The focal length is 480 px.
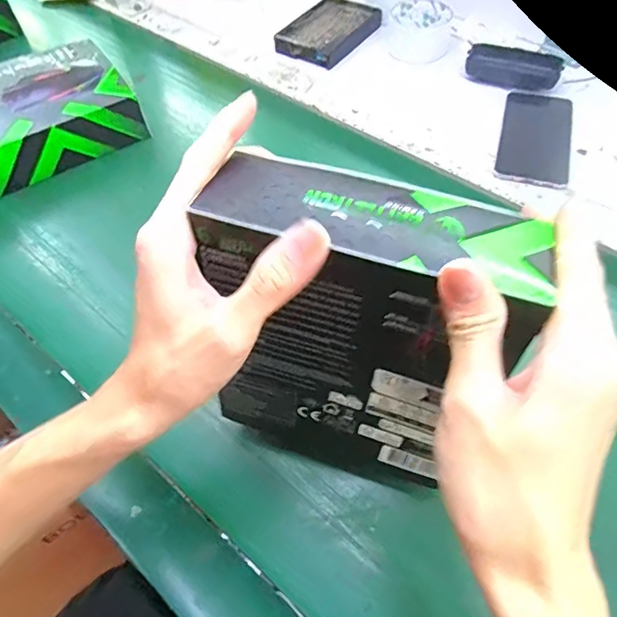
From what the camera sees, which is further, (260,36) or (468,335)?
(260,36)

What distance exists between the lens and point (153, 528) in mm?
332

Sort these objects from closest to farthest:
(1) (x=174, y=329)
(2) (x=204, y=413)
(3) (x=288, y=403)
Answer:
(1) (x=174, y=329)
(3) (x=288, y=403)
(2) (x=204, y=413)

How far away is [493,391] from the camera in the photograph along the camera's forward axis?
0.175 meters

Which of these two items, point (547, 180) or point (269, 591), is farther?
point (547, 180)

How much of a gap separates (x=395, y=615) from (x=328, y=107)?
52.5cm

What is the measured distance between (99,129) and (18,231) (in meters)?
0.143

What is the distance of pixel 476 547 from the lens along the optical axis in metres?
0.173

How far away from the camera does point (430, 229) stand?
208 millimetres

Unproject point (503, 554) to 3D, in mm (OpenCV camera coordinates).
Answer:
(68, 86, 168)

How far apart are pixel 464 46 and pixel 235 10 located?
13.73 inches

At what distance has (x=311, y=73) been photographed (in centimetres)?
62.2

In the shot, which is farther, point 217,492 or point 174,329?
point 217,492

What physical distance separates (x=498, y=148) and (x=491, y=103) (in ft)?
0.272

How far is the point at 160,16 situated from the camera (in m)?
0.725

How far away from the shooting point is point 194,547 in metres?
0.327

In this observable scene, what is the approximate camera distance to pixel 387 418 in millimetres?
281

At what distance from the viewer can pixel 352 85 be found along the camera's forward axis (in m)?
0.605

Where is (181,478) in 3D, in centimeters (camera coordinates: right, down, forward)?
(-9.9, 13.2, 37.4)

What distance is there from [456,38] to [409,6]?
0.079 metres

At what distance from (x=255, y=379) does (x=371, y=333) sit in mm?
96

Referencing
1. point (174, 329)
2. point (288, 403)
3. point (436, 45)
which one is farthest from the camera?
point (436, 45)

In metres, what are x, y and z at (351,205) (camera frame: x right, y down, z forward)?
(0.019, -0.046, 0.216)
